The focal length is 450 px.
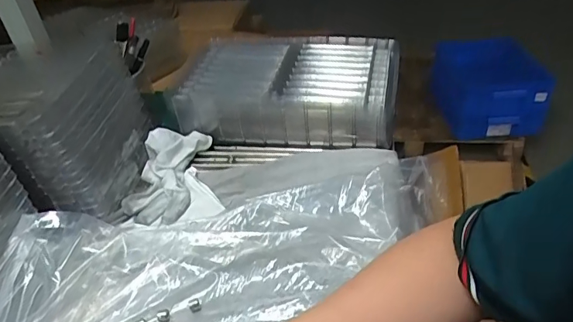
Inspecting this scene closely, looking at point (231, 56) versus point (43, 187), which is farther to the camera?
point (231, 56)

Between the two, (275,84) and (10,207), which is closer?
(10,207)

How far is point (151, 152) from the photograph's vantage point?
21.82 inches

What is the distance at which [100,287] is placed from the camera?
42.5 cm

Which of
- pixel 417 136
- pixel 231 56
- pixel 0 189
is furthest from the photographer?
pixel 417 136

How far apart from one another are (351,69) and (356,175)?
0.15 m

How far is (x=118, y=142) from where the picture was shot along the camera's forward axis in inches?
20.03

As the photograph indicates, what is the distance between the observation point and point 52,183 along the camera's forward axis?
0.45 meters

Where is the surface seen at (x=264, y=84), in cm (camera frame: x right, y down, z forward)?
(-2.8, -9.8, 58.1)

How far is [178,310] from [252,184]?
0.538 feet

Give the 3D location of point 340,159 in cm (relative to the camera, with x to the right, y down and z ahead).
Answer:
(6.2, -0.1, 52.4)

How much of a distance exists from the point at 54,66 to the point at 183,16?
0.71 meters

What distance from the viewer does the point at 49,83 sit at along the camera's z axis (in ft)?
1.50

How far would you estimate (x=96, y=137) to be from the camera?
461mm

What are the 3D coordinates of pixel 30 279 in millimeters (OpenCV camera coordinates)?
(-212, 98, 376)

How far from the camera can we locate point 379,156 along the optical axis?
528 millimetres

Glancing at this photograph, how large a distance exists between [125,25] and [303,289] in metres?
0.44

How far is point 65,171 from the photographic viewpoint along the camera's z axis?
0.43 metres

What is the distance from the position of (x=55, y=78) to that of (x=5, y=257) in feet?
0.60

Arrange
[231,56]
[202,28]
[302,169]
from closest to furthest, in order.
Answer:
[302,169] → [231,56] → [202,28]

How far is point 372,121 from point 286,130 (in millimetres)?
108

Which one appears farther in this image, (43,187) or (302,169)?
(302,169)

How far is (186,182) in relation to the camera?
522 mm
